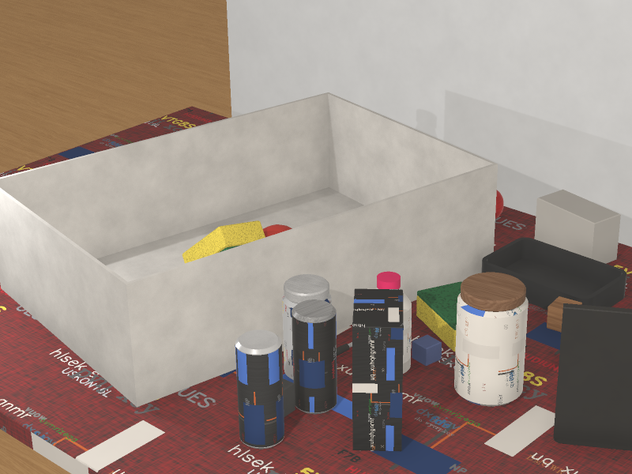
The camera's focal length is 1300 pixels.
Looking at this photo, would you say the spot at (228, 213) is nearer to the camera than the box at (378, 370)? No
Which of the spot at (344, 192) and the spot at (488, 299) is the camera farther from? The spot at (344, 192)
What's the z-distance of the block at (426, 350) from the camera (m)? 1.66m
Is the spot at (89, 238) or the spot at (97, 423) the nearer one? The spot at (97, 423)
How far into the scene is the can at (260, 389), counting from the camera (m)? 1.47m
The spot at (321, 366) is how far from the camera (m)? 1.54m
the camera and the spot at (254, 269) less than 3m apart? Yes
